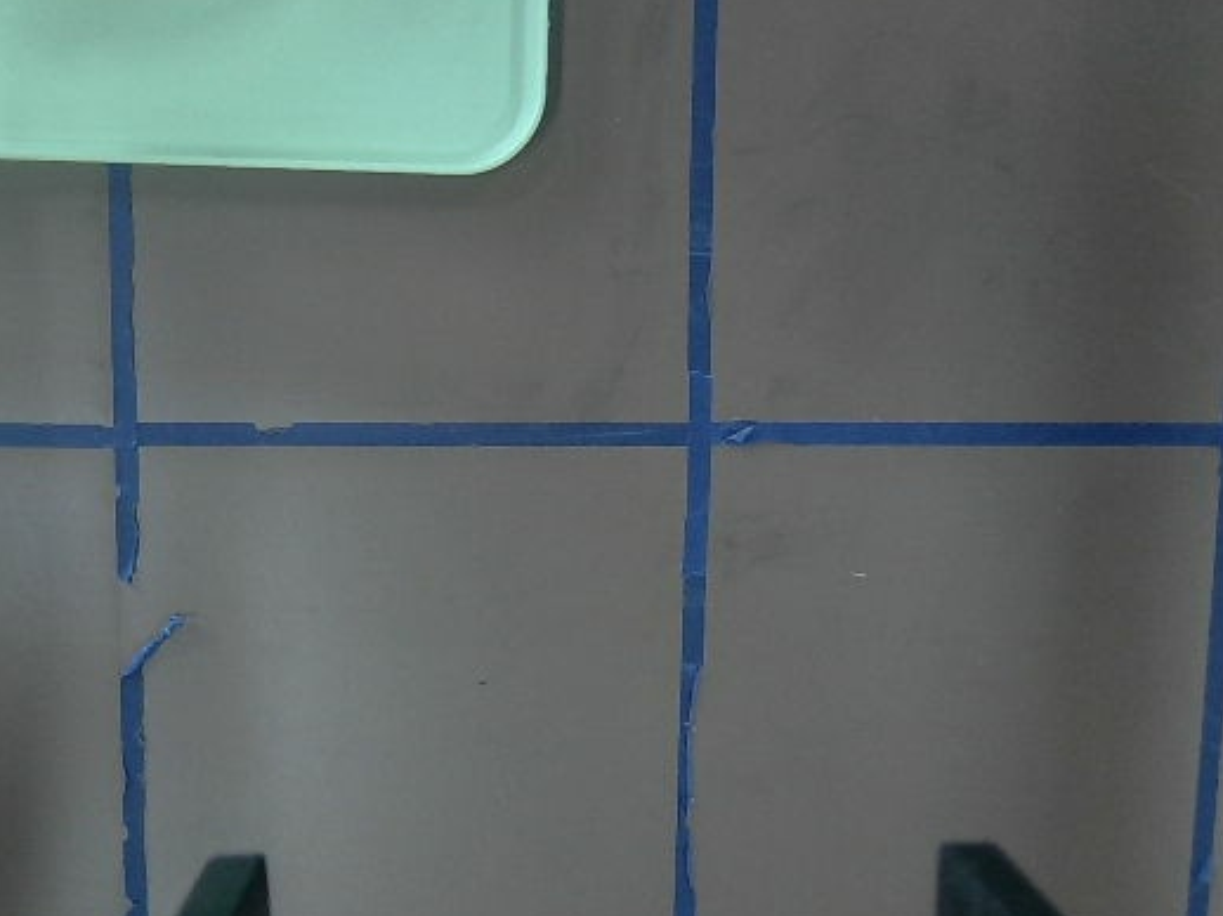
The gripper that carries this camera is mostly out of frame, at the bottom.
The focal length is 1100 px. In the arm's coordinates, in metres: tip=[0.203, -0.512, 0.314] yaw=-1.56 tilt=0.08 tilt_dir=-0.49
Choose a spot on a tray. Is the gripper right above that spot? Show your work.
Tray: at (213, 38)
Spot straight below the gripper: (520, 593)
Gap right in the picture ~ -0.121 m
Gap up in the picture ~ 0.233 m
Picture right, in the arm's axes = (cos(yaw), sin(yaw)) = (cos(-1.56), sin(-1.56)) = (0.011, -1.000)
Picture up, in the arm's axes = (-sin(yaw), cos(yaw)) = (1.000, 0.011)
Move = gap right * picture right + gap up * picture up = -0.121 * (0.011, -1.000) + 0.233 * (1.000, 0.011) = (0.232, 0.124) m
Target = tip + move = (0.203, -0.512) + (0.232, 0.124) = (0.435, -0.388) m
Distance to move = sqrt(0.232**2 + 0.124**2) = 0.263 m
Lined up (within 0.02 m)? 0.263 >= 0.02, so no
